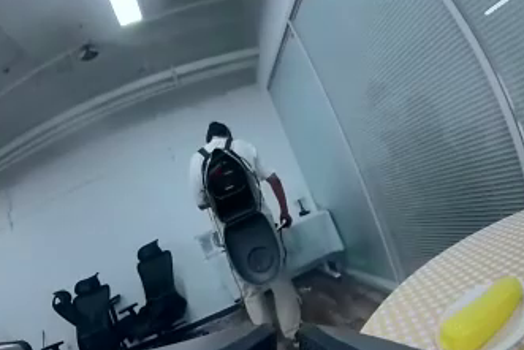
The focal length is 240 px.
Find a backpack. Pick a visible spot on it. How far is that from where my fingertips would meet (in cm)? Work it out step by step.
Where the fingertips would meet: at (271, 321), depth ≈ 10.7 cm
Backpack: at (233, 198), depth ≈ 144.8 cm
Ahead = object depth − fingertip depth = 144.8 − 10.7 = 134.1 cm
Right of the fingertips ≈ -31.8 cm
Down from the fingertips ≈ -11.4 cm
Straight-line distance = √(ahead² + right² + down²) = √(134.1² + (-31.8)² + (-11.4)²) = 138.3 cm
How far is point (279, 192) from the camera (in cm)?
171.6
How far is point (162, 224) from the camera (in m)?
2.533
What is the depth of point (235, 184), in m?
1.448
